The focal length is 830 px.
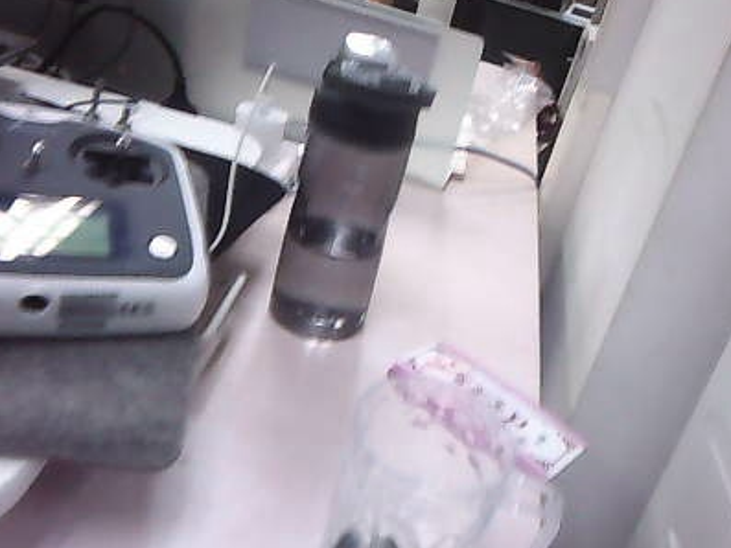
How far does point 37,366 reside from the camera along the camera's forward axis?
0.408 metres

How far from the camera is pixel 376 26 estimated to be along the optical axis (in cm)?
77.7

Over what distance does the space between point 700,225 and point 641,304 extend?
7.0 centimetres

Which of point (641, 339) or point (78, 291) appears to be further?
point (641, 339)

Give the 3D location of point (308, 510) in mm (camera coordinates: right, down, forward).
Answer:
(-30, 127, 462)

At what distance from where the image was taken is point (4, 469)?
370 mm

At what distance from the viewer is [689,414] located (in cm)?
59.1

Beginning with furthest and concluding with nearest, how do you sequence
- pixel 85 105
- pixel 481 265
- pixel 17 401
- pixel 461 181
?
pixel 461 181 → pixel 481 265 → pixel 85 105 → pixel 17 401

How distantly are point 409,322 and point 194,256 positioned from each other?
23.2 cm

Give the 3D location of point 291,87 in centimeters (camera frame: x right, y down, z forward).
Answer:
(-7.0, -17.9, 79.9)

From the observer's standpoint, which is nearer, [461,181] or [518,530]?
[518,530]

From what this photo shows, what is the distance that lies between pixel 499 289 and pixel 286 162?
0.221m

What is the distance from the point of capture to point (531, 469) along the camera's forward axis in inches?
20.43

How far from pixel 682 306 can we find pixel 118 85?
555 mm

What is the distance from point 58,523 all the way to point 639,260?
0.378m

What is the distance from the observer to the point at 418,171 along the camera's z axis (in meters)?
0.875

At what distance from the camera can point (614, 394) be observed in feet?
1.969

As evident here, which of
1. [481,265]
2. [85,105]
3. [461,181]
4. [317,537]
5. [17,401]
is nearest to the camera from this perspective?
[17,401]

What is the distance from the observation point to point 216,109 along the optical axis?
816mm

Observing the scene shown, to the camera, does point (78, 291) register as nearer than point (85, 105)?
Yes

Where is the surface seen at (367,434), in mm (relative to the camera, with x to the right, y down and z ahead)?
(2, 96, 509)

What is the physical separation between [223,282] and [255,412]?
0.389ft

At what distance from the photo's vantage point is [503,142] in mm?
1045
